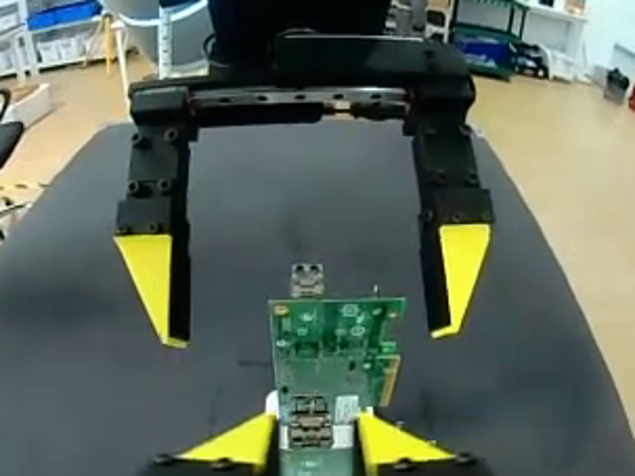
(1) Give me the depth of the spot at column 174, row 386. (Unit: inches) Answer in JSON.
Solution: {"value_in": 12.9}
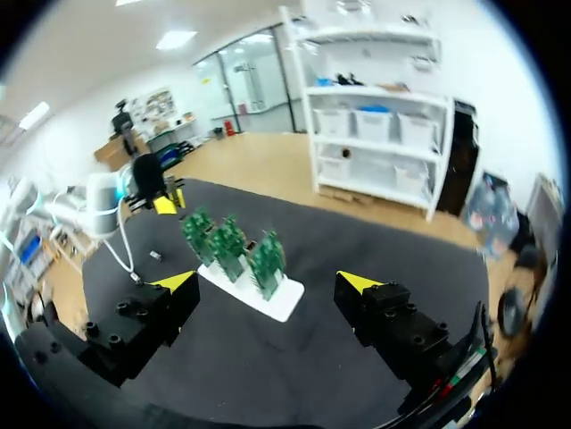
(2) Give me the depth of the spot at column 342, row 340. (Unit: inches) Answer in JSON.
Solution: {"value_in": 8.9}
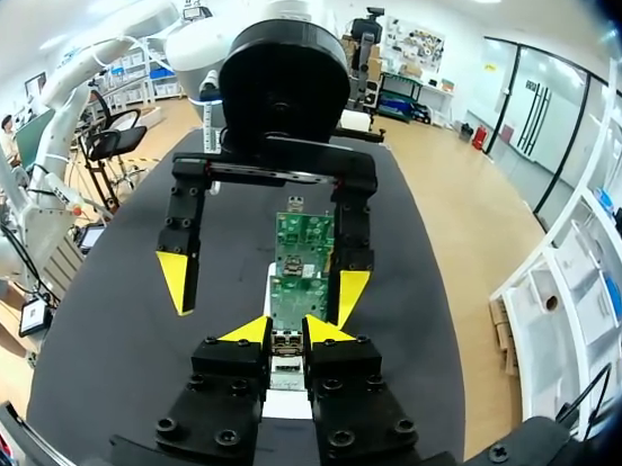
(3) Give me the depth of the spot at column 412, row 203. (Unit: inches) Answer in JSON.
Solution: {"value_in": 20.5}
